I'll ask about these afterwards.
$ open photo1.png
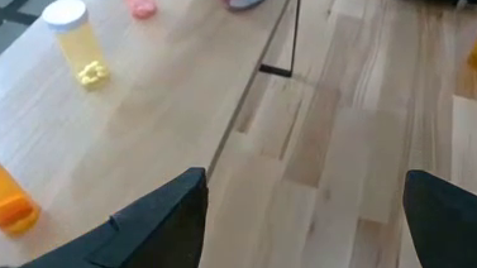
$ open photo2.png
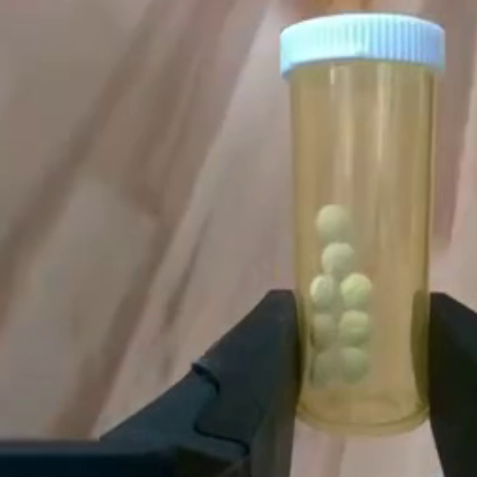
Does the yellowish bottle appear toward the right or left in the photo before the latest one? Left
